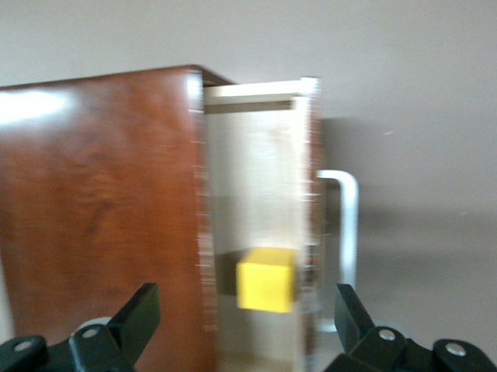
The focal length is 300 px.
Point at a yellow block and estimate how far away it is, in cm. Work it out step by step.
Pixel: (266, 269)
Edge pixels: (263, 310), (266, 248)
Span in pixels = sqrt((266 - 263)^2 + (310 - 248)^2) = 62 px
True span ≈ 6.0 cm
Depth = focal length * true span / span in pixels = 300 * 6.0 / 62 = 29.0 cm
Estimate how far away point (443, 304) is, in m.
0.417
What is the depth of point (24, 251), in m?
0.321
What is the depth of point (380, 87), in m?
0.392
